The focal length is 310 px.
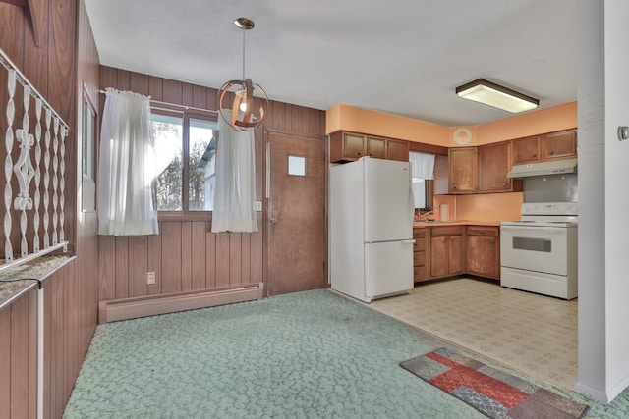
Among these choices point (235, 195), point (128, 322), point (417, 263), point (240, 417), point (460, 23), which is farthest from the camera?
point (417, 263)

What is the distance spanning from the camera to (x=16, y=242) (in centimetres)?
139

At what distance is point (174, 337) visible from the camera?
2609 mm

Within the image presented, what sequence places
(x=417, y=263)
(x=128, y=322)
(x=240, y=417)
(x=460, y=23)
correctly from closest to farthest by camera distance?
(x=240, y=417)
(x=460, y=23)
(x=128, y=322)
(x=417, y=263)

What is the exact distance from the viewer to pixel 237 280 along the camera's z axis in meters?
3.62

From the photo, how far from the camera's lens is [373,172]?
362 centimetres

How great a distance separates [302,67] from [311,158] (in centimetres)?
134

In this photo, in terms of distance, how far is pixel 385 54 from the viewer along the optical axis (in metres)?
2.79

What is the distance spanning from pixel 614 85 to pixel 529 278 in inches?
111

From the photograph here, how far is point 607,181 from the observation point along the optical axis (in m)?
1.75

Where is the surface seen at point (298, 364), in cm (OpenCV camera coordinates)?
(-11, 107, 215)

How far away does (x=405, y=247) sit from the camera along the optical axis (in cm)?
387

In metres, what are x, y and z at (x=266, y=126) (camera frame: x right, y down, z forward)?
(-0.59, -1.03, 3.84)

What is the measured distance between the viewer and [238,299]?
11.7ft

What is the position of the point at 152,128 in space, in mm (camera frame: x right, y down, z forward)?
(-1633, -824, 3143)

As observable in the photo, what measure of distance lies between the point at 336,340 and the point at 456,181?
364 cm

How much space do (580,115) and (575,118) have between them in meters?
2.75

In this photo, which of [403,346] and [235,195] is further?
[235,195]

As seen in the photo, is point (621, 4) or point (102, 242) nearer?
point (621, 4)

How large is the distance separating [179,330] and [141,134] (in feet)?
6.17

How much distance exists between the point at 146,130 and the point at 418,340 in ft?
10.3

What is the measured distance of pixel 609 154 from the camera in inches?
69.8

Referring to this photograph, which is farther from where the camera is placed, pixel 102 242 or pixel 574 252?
pixel 574 252
